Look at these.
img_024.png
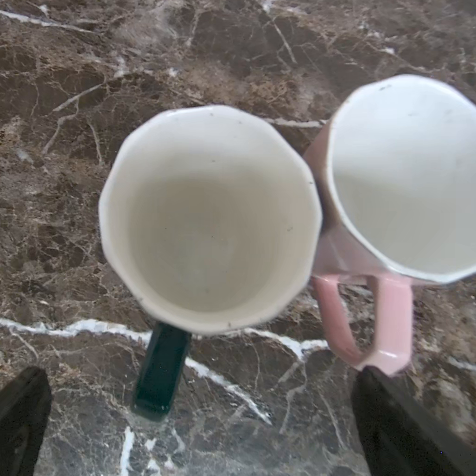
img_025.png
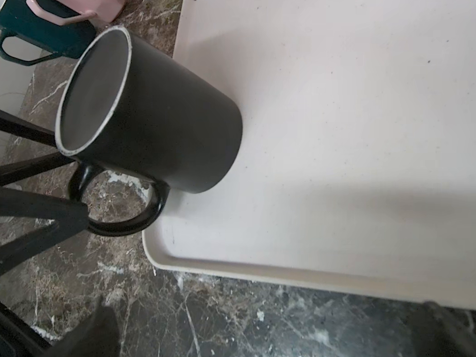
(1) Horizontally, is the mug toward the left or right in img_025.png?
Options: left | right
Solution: left
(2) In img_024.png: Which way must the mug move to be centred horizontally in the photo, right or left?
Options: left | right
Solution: left
